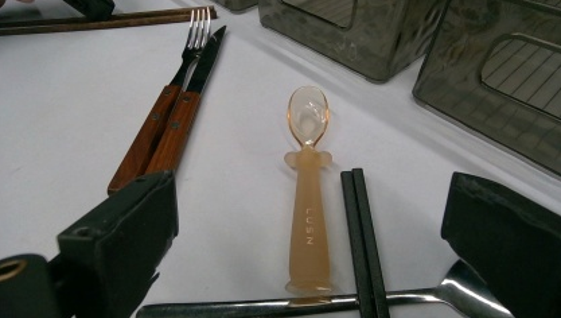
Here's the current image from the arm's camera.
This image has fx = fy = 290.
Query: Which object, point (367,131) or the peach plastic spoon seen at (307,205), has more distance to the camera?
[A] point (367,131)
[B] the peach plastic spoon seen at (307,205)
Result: A
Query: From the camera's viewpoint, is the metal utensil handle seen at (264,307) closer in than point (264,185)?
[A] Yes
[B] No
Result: A
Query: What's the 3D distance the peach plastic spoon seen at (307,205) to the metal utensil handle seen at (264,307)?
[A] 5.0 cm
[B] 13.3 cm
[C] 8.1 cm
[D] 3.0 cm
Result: A
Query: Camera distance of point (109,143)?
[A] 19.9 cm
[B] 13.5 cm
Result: A
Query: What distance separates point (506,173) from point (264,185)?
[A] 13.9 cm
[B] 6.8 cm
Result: A
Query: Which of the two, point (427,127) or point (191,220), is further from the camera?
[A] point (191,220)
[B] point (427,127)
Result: B
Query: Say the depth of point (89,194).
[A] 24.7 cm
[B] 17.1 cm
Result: B
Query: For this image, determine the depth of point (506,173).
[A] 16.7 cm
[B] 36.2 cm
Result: A
